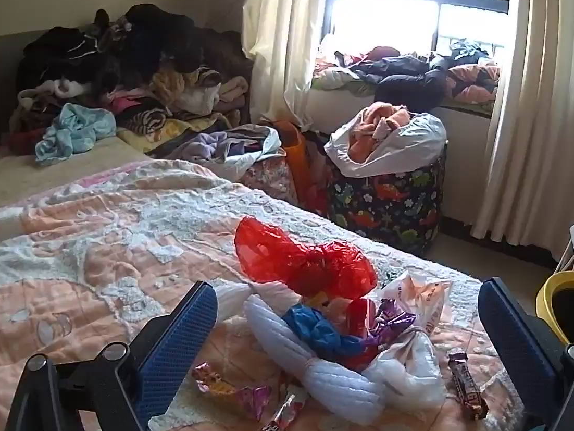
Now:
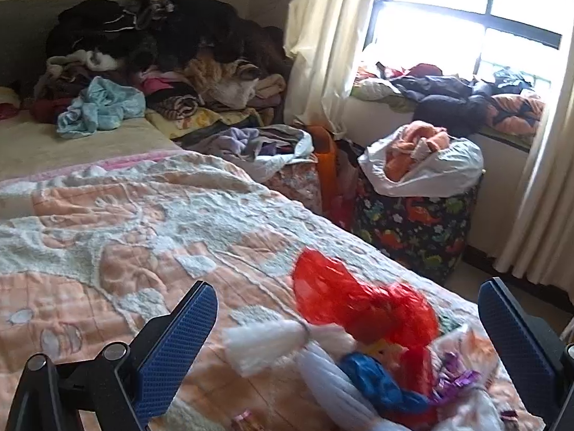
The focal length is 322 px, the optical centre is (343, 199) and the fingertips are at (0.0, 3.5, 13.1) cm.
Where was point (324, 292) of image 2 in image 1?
[266, 254]
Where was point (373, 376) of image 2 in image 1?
[307, 321]
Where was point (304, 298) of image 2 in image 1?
[248, 261]
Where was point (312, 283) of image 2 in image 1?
[254, 247]
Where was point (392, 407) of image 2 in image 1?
[330, 349]
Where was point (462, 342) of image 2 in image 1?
[401, 290]
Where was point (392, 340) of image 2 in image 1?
[333, 293]
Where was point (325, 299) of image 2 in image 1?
[267, 260]
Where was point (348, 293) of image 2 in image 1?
[286, 253]
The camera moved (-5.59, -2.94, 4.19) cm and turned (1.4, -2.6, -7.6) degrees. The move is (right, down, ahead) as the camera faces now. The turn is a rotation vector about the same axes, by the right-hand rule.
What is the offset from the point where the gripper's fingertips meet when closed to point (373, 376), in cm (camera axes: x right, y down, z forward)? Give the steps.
Same point in image 1: (307, 321)
Lens distortion: too large to triangulate
Depth by eye: about 22.2 cm
Right of the camera: about 2.3 cm
Down from the camera: about 13.8 cm
From the fingertips = (right, down, depth) - fingertips = (2.3, 13.8, 22.2) - (0.0, 3.5, 13.1) = (2.3, 10.3, 9.1) cm
Between the fingers? no
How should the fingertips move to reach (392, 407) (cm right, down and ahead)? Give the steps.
Same point in image 1: (330, 349)
Lens distortion: too large to triangulate
Depth by eye: about 21.2 cm
Right of the camera: about 3.9 cm
Down from the camera: about 16.3 cm
From the fingertips = (right, down, depth) - fingertips = (3.9, 16.3, 21.2) - (0.0, 3.5, 13.1) = (3.9, 12.8, 8.1) cm
Between the fingers? no
